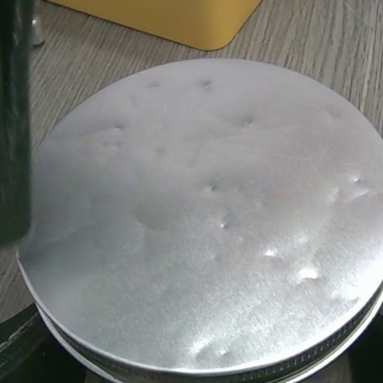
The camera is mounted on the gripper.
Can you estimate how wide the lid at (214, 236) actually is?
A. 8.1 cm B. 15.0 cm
A
